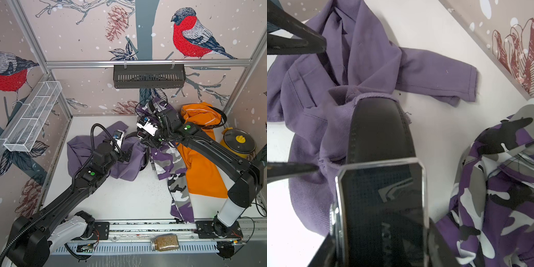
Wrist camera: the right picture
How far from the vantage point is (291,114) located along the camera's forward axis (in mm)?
331

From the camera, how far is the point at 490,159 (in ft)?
1.06

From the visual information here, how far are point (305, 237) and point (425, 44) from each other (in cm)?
49.3

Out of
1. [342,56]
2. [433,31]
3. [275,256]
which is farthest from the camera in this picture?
[433,31]

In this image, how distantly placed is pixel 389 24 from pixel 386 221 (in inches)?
20.69

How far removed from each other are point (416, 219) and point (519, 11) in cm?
52.1

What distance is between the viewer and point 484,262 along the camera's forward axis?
28.0 centimetres

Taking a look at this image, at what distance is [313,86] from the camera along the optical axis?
347 mm

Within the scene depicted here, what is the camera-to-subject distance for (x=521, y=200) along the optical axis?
25.6 centimetres

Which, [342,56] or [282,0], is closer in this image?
[342,56]

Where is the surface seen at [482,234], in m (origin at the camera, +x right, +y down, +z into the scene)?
(0.123, 0.143, 0.282)

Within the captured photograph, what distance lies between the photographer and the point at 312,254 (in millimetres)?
288

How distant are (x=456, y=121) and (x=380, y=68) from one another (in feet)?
0.66

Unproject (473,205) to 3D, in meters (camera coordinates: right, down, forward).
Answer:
(0.113, 0.106, 0.289)

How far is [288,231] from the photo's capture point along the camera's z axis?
0.29 meters

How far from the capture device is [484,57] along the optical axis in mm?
475

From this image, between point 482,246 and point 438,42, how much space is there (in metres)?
0.44

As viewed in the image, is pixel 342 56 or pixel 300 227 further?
pixel 342 56

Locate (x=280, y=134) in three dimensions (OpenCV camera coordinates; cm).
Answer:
(-25.9, 0.2, 34.7)

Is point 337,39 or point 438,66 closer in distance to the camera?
point 337,39

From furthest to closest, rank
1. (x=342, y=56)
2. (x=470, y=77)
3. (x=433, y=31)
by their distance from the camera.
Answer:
(x=433, y=31) > (x=470, y=77) > (x=342, y=56)

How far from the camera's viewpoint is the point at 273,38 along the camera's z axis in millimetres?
145

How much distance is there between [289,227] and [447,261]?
33.4cm
